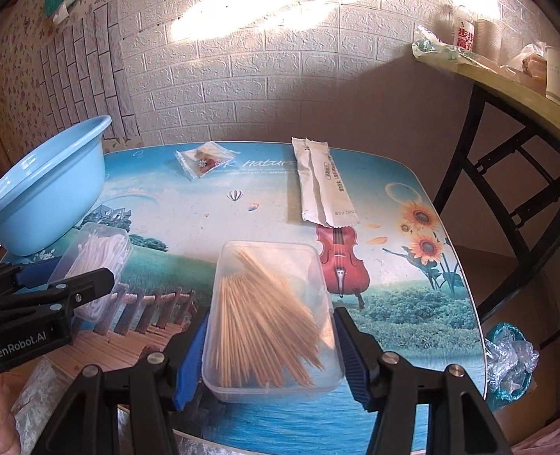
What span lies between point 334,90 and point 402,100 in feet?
0.65

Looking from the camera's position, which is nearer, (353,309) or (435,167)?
(353,309)

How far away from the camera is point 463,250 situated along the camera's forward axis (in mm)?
842

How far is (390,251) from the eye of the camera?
7.49 inches

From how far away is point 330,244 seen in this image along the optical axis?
0.20m

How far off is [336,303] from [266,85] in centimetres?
64.6

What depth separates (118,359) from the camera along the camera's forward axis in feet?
0.37

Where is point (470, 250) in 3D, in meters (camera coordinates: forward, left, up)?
(0.833, -0.876, -0.081)

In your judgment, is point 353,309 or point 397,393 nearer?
point 397,393

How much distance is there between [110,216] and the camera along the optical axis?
8.81 inches

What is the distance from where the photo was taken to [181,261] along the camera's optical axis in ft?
0.58

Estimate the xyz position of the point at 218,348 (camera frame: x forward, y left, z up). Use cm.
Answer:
(9.0, 2.6, -5.2)

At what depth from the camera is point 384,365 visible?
0.07 meters

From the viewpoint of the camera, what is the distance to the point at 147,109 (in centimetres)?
68.1

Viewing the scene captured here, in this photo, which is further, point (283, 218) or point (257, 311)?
point (283, 218)

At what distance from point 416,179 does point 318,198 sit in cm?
17.2

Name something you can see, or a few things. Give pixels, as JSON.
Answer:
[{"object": "black-framed side table", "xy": [513, 109]}, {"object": "plastic bag", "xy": [510, 355]}]

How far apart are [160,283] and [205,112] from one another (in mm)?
681
